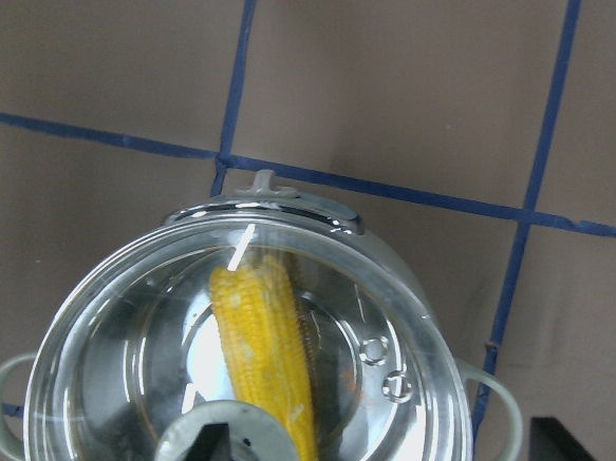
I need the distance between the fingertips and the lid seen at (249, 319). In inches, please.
6.2

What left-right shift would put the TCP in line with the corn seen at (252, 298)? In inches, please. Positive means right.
-2.6

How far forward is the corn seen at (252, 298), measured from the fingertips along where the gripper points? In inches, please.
5.6

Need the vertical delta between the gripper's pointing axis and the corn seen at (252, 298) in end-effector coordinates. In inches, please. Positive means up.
0.6

